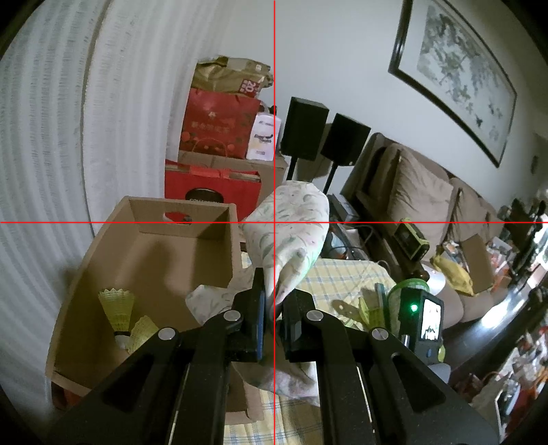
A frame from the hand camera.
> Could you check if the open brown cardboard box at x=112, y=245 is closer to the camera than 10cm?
no
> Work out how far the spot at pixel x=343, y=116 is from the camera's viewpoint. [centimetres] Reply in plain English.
From the look of it, the spot at pixel x=343, y=116 is 84.5cm from the camera.
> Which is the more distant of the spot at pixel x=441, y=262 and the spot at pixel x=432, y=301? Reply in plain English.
Of the spot at pixel x=441, y=262 and the spot at pixel x=432, y=301, the camera is farther from the spot at pixel x=441, y=262.
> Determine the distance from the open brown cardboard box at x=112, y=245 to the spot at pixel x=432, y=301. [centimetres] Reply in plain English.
The distance separating the open brown cardboard box at x=112, y=245 and the spot at pixel x=432, y=301 is roughly 47.9cm.
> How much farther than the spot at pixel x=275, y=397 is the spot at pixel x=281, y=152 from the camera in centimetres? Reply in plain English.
In this image, the spot at pixel x=281, y=152 is behind the spot at pixel x=275, y=397 by roughly 59.7cm.
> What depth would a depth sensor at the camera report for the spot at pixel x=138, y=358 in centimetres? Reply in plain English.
From where the picture was taken, the spot at pixel x=138, y=358 is about 4.8cm away.
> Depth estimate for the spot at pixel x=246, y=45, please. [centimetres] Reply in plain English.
Measured from the camera, the spot at pixel x=246, y=45 is 71.9cm away.
